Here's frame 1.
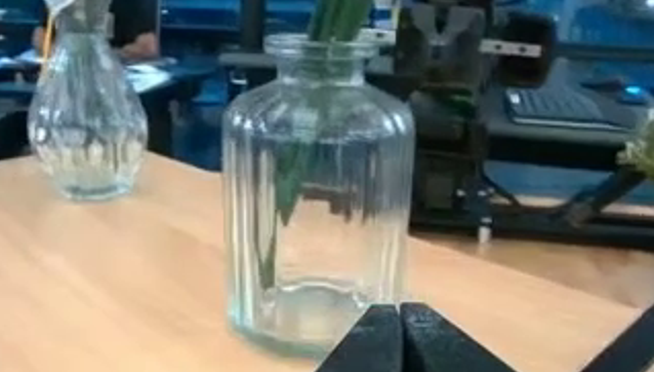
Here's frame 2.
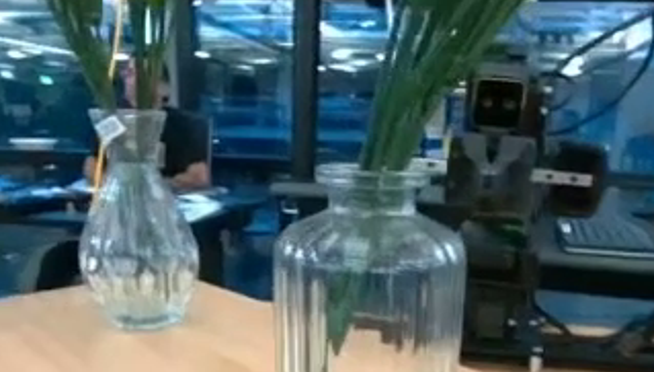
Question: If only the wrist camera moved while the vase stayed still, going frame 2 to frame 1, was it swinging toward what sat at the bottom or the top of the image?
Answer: The bottom.

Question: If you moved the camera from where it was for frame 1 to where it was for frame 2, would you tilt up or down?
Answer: Up.

